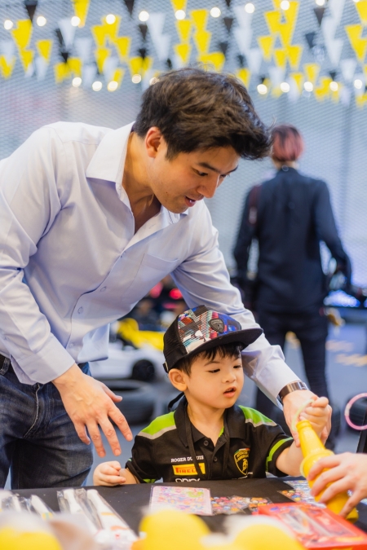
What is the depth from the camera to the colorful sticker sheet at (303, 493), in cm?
135.2
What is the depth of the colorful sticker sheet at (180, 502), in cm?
125.6
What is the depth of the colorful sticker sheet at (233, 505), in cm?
124.7
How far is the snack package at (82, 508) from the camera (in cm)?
117.0
